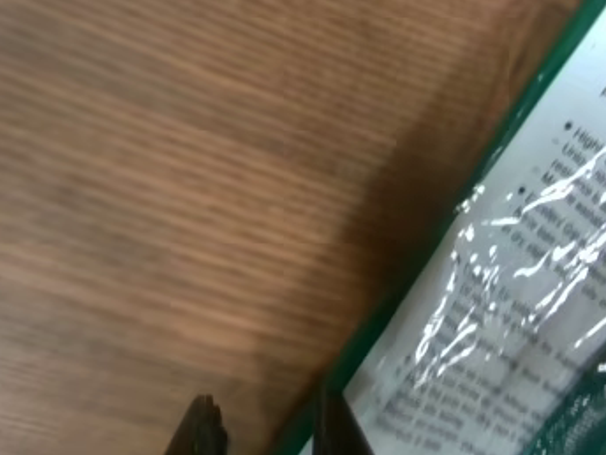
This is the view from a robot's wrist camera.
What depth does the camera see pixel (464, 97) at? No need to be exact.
5 in
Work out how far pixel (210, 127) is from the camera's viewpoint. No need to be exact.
5 in
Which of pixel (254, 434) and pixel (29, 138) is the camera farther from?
pixel (254, 434)
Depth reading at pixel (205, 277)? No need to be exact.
5 in
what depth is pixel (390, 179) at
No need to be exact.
5 in
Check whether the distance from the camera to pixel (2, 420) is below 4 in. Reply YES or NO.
NO
